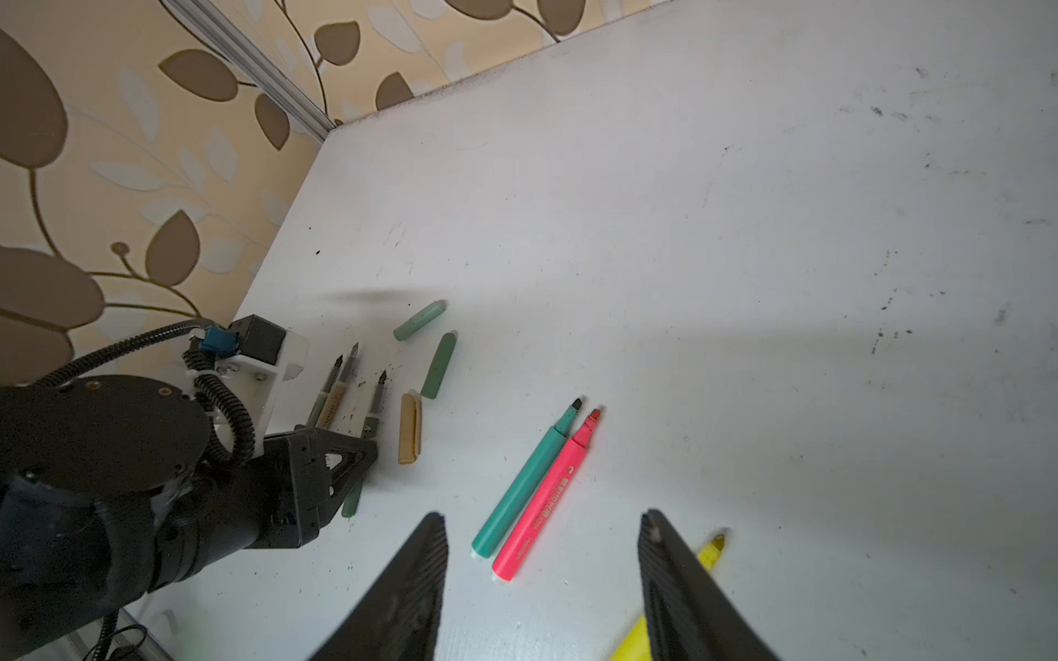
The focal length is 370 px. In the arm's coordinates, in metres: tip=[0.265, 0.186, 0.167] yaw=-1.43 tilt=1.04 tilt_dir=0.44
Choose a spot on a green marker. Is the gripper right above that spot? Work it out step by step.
Green marker: at (519, 492)
Going straight down, the gripper lands at: (656, 540)
Error right in the picture: about -0.088 m
Error up in the picture: about 0.027 m
Picture right, in the arm's axes = (cos(yaw), sin(yaw)) = (cos(-1.43), sin(-1.43)) = (0.140, -0.990)
Picture up, in the arm's axes = (-sin(yaw), cos(yaw)) = (0.990, 0.140)
Move = error right * picture right + error up * picture up = -0.088 * (0.140, -0.990) + 0.027 * (0.990, 0.140) = (0.014, 0.091) m
Target = tip + move = (0.265, 0.186) + (0.014, 0.091) = (0.279, 0.277) m
Distance to move = sqrt(0.014^2 + 0.091^2) = 0.092 m
Lined up (within 0.02 m)? 0.092 >= 0.02, so no
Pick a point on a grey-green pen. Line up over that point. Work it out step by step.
Grey-green pen: at (332, 377)
Going straight down, the gripper lands at: (656, 540)
Error right in the picture: about -0.330 m
Error up in the picture: about 0.146 m
Picture right, in the arm's axes = (cos(yaw), sin(yaw)) = (cos(-1.43), sin(-1.43)) = (0.140, -0.990)
Picture up, in the arm's axes = (-sin(yaw), cos(yaw)) = (0.990, 0.140)
Move = error right * picture right + error up * picture up = -0.330 * (0.140, -0.990) + 0.146 * (0.990, 0.140) = (0.098, 0.347) m
Target = tip + move = (0.265, 0.186) + (0.098, 0.347) = (0.363, 0.533) m
Distance to move = sqrt(0.098^2 + 0.347^2) = 0.361 m
Lined up before moving (within 0.02 m)? 0.361 >= 0.02, so no
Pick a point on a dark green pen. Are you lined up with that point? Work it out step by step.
Dark green pen: at (369, 430)
Going straight down, the gripper lands at: (656, 540)
Error right in the picture: about -0.252 m
Error up in the picture: about 0.083 m
Picture right, in the arm's axes = (cos(yaw), sin(yaw)) = (cos(-1.43), sin(-1.43)) = (0.140, -0.990)
Picture up, in the arm's axes = (-sin(yaw), cos(yaw)) = (0.990, 0.140)
Move = error right * picture right + error up * picture up = -0.252 * (0.140, -0.990) + 0.083 * (0.990, 0.140) = (0.047, 0.261) m
Target = tip + move = (0.265, 0.186) + (0.047, 0.261) = (0.312, 0.447) m
Distance to move = sqrt(0.047^2 + 0.261^2) = 0.265 m
Lined up (within 0.02 m)? 0.265 >= 0.02, so no
